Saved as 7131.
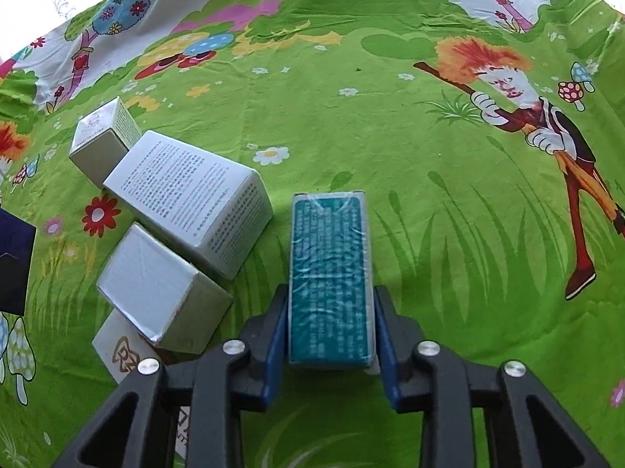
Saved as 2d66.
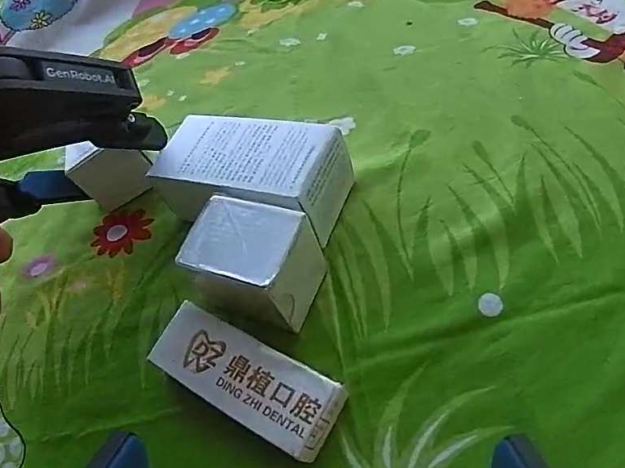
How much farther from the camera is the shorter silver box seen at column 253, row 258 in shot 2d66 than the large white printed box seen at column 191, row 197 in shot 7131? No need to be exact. 6 cm
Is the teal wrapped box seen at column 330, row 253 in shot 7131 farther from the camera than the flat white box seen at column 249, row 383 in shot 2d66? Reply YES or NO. NO
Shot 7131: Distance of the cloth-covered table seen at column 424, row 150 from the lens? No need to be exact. ~17 cm
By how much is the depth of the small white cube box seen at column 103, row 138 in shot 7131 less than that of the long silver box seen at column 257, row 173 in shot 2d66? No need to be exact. 6 cm
